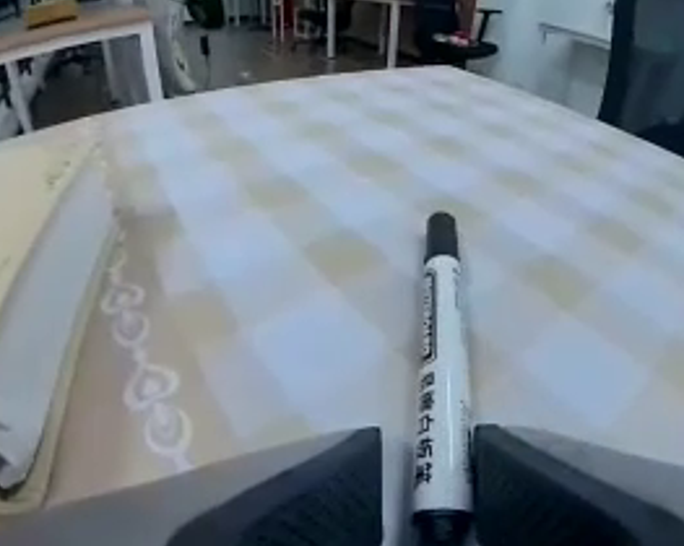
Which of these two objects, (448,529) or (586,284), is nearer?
(448,529)

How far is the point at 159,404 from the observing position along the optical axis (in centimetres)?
13.7

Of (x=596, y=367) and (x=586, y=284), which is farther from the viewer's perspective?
(x=586, y=284)

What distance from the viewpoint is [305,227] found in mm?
215

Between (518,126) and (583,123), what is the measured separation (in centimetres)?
9.8

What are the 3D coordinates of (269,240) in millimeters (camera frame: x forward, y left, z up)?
(207, 38, 17)

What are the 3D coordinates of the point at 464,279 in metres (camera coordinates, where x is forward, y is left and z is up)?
(0.180, -0.058, -0.004)

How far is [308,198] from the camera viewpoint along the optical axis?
236 millimetres

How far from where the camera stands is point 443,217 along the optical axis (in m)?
0.198

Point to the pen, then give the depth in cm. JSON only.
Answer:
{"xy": [433, 344], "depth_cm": 13.8}

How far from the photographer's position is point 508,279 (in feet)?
0.586

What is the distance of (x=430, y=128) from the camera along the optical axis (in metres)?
0.326

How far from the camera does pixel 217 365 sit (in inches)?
5.89

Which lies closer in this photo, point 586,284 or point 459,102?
point 586,284

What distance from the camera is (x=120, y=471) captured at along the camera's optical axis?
0.118 m

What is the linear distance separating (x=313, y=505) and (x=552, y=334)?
124 mm

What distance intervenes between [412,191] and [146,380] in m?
0.180

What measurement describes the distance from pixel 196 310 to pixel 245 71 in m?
4.016
